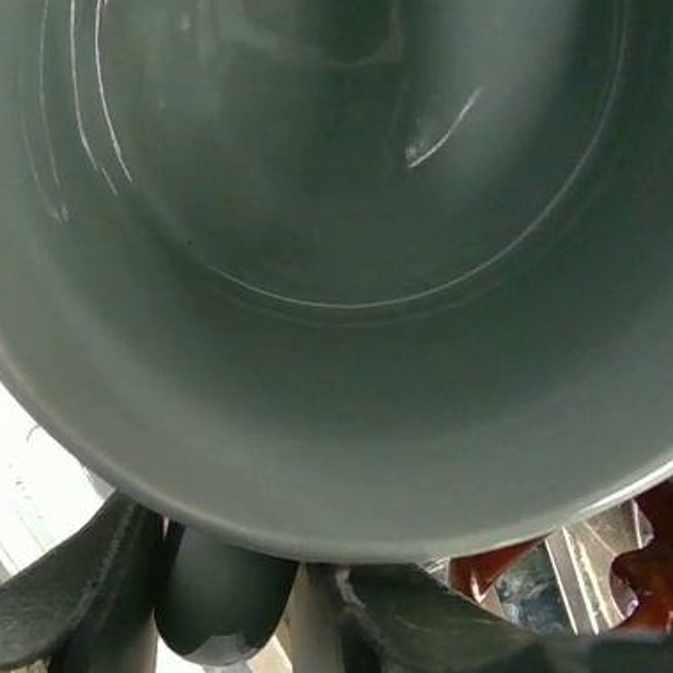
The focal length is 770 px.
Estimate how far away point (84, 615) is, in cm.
7.8
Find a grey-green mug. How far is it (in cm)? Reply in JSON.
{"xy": [427, 222], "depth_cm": 11.8}
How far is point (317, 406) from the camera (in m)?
0.10
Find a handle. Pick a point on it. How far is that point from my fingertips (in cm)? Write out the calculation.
Where the fingertips would meet: pixel (223, 479), depth ~ 14.9 cm
Handle: pixel (222, 615), depth ~ 10.6 cm
Forward = object depth - fingertip depth = 10.6 - 14.9 = -4.3 cm
Right of the fingertips ~ 0.0 cm
Down from the fingertips ~ 1.4 cm
Straight-line distance = sqrt(forward**2 + right**2 + down**2) = sqrt((-4.3)**2 + 0.0**2 + 1.4**2) = 4.5 cm
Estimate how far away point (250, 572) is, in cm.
10.7
